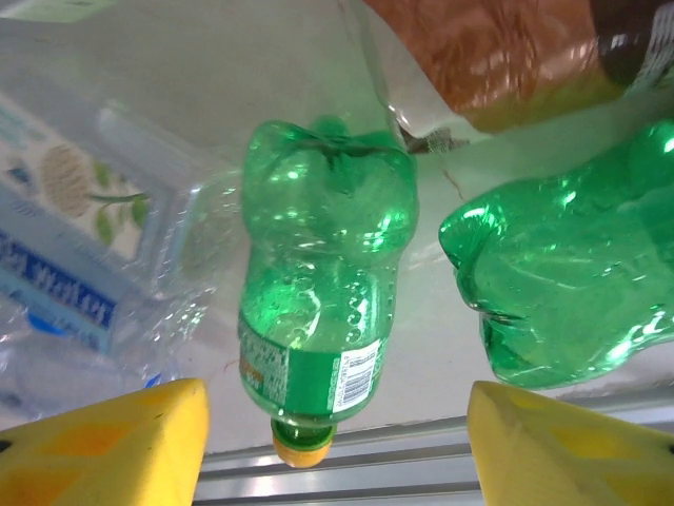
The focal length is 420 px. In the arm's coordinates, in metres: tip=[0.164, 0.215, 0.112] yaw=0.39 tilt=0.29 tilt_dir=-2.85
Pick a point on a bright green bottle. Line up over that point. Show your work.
Bright green bottle: pixel (322, 284)
Where the gripper would land: (384, 290)
Error right in the picture ~ -0.019 m
Error up in the picture ~ 0.004 m
Picture right, in the arm's axes = (cos(yaw), sin(yaw)) = (cos(0.39), sin(0.39)) = (0.925, 0.380)
Picture up, in the arm's axes = (-sin(yaw), cos(yaw)) = (-0.380, 0.925)
Move = error right * picture right + error up * picture up = -0.019 * (0.925, 0.380) + 0.004 * (-0.380, 0.925) = (-0.019, -0.004) m
Target = tip + move = (0.164, 0.215) + (-0.019, -0.004) = (0.145, 0.211) m
Length of the move = sqrt((-0.019)**2 + (-0.004)**2) = 0.019 m
Lined up to begin with (within 0.02 m)? 0.019 < 0.02, so yes
